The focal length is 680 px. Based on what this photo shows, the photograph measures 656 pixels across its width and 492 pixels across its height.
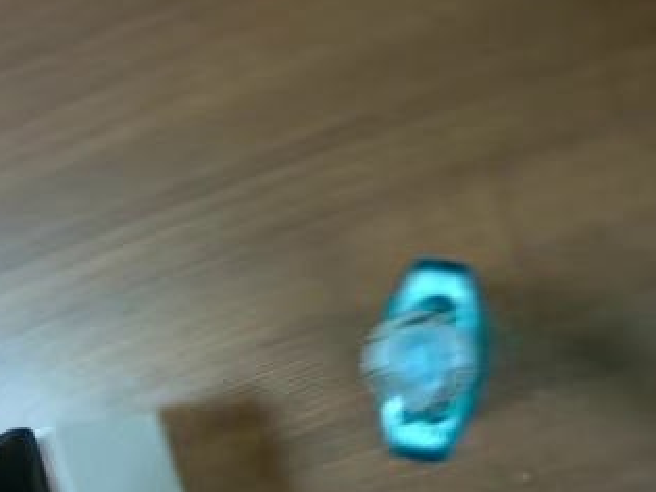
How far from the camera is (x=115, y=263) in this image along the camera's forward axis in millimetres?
427

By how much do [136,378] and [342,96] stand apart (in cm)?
20.8

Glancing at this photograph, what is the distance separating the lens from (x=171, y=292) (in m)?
0.416

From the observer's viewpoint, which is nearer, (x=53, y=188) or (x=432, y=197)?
(x=432, y=197)

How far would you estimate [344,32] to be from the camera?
420mm

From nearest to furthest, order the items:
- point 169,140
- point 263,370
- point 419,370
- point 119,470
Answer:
point 419,370 → point 119,470 → point 263,370 → point 169,140

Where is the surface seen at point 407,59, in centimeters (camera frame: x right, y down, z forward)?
(4.9, -11.5, 40.8)

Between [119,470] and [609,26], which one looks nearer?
[119,470]

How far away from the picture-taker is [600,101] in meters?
0.379

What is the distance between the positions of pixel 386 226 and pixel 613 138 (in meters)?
0.140

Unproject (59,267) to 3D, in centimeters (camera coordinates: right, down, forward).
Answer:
(-16.5, 1.3, 43.5)

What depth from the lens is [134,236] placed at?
0.427 meters

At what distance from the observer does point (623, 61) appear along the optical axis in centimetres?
38.0

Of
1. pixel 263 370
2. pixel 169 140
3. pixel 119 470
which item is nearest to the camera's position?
pixel 119 470

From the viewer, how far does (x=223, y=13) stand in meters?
0.439

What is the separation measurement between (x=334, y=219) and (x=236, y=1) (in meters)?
0.161

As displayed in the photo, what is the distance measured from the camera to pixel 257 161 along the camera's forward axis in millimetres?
418

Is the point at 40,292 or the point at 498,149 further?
the point at 40,292

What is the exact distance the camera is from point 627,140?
14.66 inches

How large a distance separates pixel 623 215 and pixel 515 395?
0.383ft

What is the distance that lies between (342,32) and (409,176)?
103 millimetres

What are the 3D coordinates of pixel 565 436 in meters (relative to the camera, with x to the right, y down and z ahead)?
(0.127, 0.102, 0.356)

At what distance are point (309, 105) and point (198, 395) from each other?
18.5 cm
